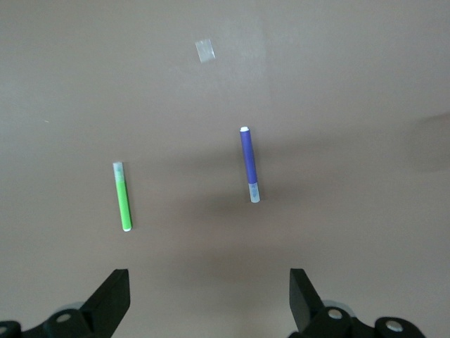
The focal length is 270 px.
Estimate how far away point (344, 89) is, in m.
0.428
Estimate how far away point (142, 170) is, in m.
0.487
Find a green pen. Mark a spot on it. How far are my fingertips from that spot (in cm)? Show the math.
Where the fingertips would meet: at (210, 275), depth ≈ 16.4 cm
Green pen: at (122, 196), depth ≈ 49.7 cm
Forward = object depth - fingertip depth = 49.7 - 16.4 = 33.3 cm
Right of the fingertips ≈ -18.1 cm
Down from the fingertips ≈ -1.7 cm
Distance = √(forward² + right² + down²) = √(33.3² + (-18.1)² + (-1.7)²) = 37.9 cm
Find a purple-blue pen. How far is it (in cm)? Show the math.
Location: (248, 162)
Edge pixels: (244, 126), (256, 202)
Span in pixels = √((256 - 244)² + (202 - 126)²) = 77 px
Actual span ≈ 13.5 cm
Distance = focal length · actual span / span in pixels = 270 · 13.5 / 77 = 47.3 cm
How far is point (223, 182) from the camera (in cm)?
48.3
